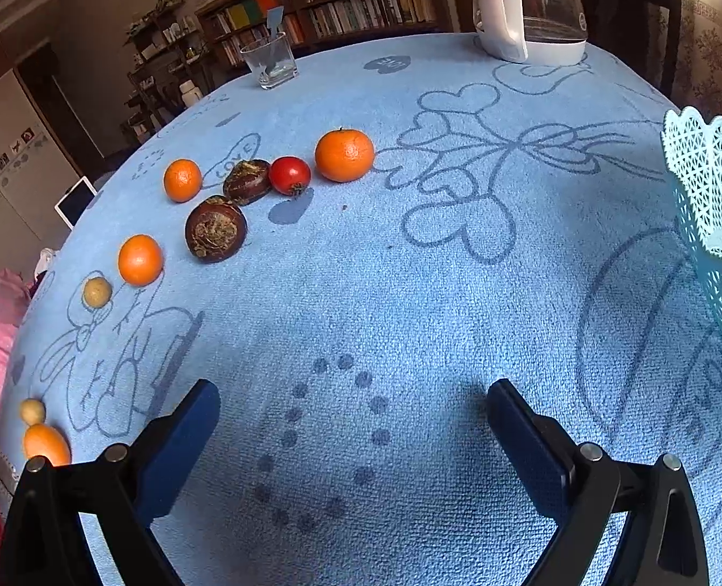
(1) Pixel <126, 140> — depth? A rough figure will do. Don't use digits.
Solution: Three thousand sixty-four millimetres.
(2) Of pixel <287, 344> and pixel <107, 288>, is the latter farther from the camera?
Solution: Yep.
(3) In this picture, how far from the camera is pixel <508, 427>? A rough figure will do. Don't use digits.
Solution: Ninety millimetres.
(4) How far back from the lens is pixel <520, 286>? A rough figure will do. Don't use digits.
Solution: One hundred thirty-eight millimetres.
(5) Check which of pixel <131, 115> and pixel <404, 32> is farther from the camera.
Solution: Pixel <131, 115>.
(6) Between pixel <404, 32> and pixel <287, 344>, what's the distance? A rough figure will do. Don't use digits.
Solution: One thousand nine hundred sixty-eight millimetres.
